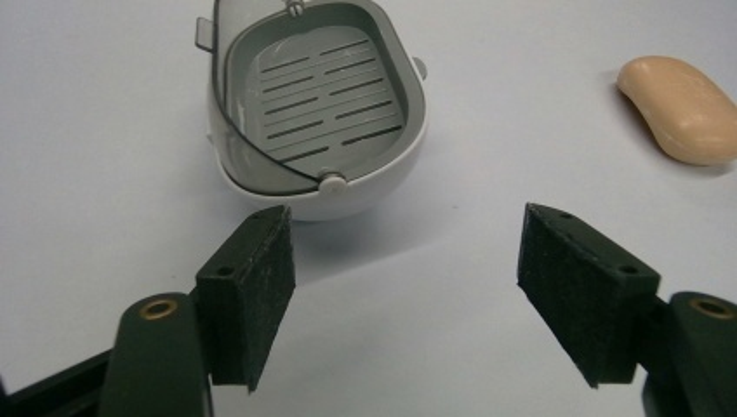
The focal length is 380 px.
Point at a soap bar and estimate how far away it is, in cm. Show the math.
Pixel: (690, 108)
Edges: (637, 58), (729, 162)
Size in pixels = √((729 - 637)² + (162 - 58)²) = 139 px
Physical size ≈ 8.5 cm
Distance from the camera = focal length × physical size / size in pixels = 380 × 8.5 / 139 = 23.2 cm
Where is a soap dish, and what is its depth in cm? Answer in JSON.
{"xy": [317, 105], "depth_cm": 17.9}
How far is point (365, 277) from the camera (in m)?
0.164
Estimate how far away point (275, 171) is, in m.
0.142
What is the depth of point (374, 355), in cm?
14.5
